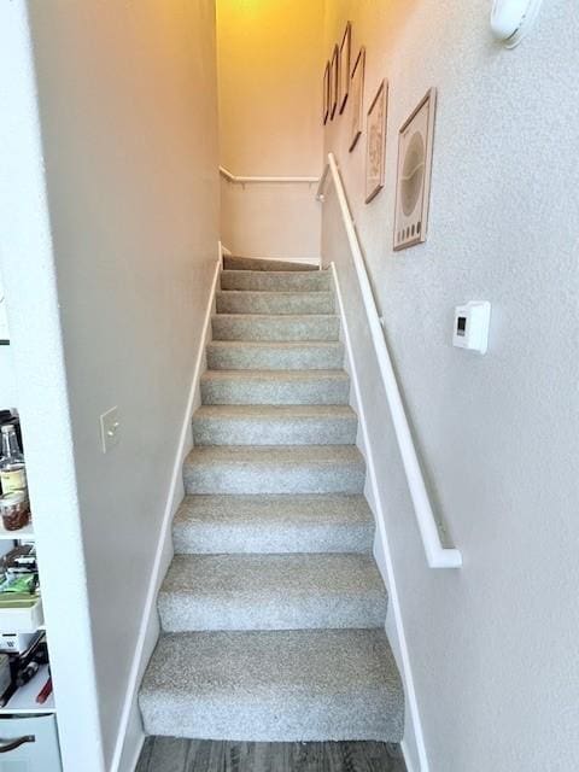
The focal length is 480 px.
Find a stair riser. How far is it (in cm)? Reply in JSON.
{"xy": [275, 717], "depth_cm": 183.3}
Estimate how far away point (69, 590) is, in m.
1.441
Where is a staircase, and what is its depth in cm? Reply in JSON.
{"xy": [274, 537], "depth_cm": 232.3}
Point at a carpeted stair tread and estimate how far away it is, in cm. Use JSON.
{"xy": [273, 685], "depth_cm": 184.8}
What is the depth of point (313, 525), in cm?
231.4
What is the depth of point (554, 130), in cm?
103.6
